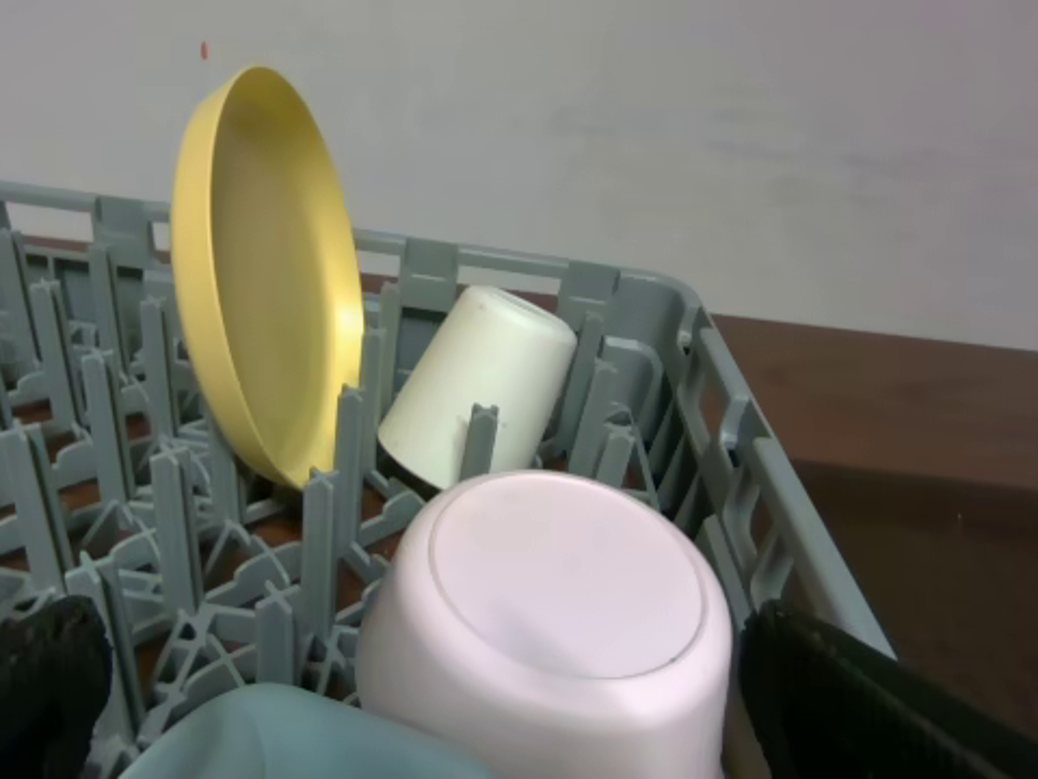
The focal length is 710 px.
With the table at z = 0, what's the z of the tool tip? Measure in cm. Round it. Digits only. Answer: 16
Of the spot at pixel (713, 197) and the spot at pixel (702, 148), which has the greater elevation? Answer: spot at pixel (702, 148)
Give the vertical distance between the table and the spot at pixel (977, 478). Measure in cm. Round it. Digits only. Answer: 0
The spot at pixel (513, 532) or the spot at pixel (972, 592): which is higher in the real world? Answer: spot at pixel (513, 532)
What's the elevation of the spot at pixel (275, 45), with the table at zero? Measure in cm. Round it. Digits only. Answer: 17
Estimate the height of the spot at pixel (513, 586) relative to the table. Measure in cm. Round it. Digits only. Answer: 9
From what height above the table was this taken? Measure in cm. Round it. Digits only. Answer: 24
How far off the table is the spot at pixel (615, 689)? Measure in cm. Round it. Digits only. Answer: 9
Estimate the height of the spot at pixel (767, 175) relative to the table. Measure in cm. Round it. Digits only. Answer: 12
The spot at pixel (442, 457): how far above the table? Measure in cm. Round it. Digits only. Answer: 6
